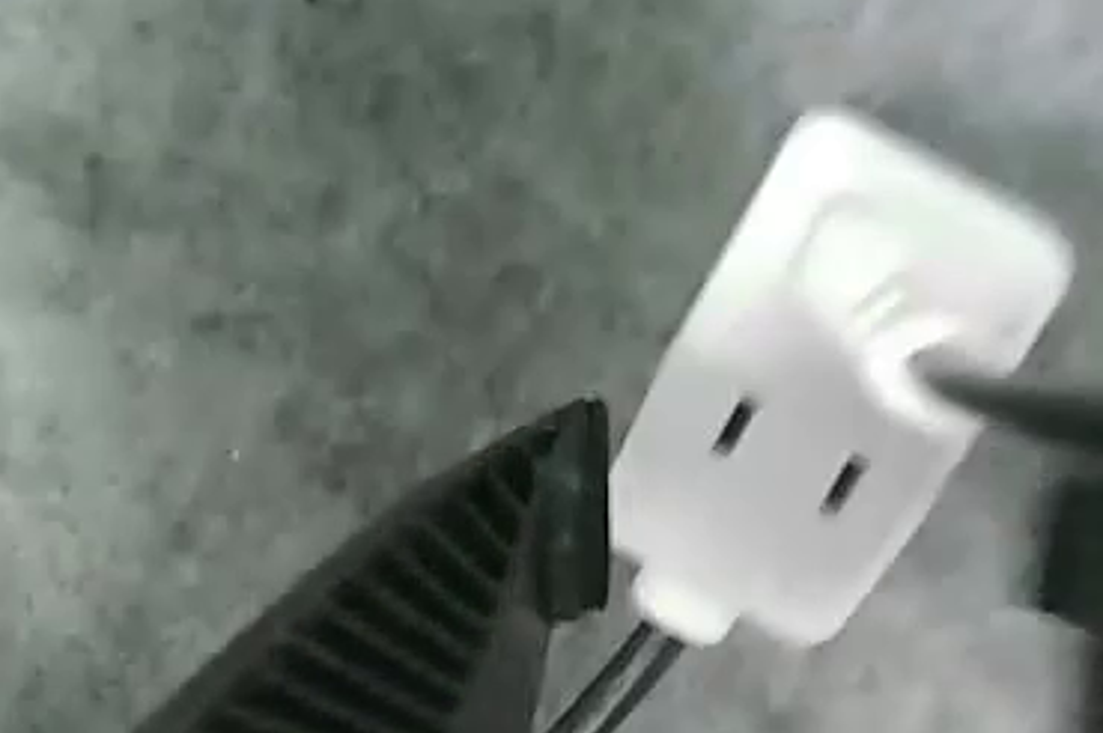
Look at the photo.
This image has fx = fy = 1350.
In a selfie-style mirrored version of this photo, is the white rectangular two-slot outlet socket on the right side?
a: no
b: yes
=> a
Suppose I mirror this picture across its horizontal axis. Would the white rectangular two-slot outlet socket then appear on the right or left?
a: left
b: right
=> b
